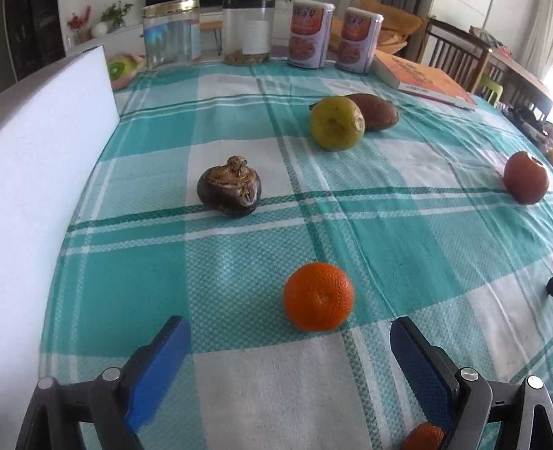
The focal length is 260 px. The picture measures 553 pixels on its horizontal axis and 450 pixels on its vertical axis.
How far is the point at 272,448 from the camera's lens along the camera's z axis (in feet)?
0.291

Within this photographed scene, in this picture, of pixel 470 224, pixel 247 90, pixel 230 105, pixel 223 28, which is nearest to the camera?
pixel 470 224

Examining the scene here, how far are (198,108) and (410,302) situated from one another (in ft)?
0.902

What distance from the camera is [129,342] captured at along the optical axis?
116 millimetres

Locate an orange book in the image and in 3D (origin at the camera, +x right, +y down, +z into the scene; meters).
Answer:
[426,80], at (0.269, -0.273, 0.374)

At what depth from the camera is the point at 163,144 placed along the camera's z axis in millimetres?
223

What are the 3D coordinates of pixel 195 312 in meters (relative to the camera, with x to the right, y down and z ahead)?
(-0.044, 0.046, 0.130)

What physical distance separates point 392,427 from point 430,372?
6.0 centimetres

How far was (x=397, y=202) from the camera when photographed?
0.192 m

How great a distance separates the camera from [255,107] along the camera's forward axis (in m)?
0.271

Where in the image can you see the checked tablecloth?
(276, 424)

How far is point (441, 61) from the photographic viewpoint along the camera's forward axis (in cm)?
152.3

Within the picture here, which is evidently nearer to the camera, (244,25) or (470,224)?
(470,224)

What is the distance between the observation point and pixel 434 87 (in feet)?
1.180

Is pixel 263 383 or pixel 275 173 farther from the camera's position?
pixel 275 173

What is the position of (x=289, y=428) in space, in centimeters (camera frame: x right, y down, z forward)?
(0.5, 9.4, 9.6)

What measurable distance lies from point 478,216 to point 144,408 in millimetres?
278

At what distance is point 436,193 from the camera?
206 millimetres

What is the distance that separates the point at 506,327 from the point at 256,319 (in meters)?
0.181

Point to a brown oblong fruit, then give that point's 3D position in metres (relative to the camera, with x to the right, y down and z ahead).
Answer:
(379, 110), at (0.102, -0.118, 0.236)
